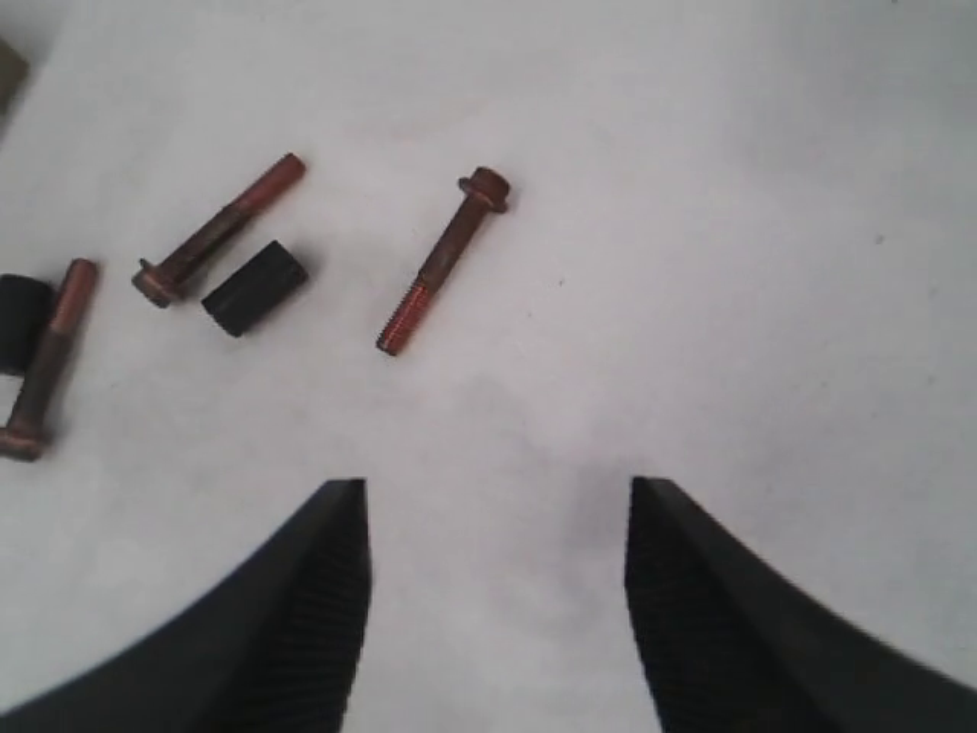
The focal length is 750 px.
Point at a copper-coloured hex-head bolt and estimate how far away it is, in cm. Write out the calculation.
Location: (161, 281)
Edges: (142, 293), (302, 176)
Size in the image = √((302 - 142)² + (293 - 176)²) = 198 px
True size ≈ 6.9 cm
Depth = focal length · true size / size in the image = 750 · 6.9 / 198 = 26.1 cm
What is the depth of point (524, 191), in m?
0.268
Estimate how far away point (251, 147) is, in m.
0.283
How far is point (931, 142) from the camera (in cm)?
26.0
